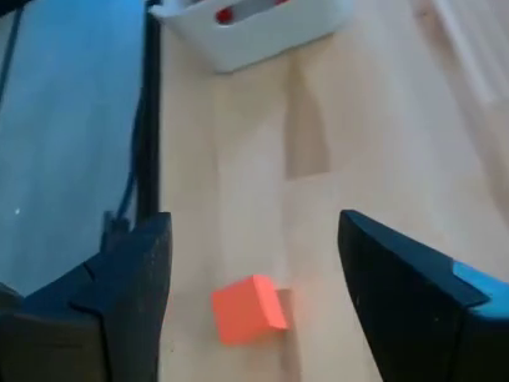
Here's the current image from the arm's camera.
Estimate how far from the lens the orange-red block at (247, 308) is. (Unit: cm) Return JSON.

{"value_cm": 22.2}

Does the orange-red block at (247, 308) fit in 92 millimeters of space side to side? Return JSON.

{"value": true}

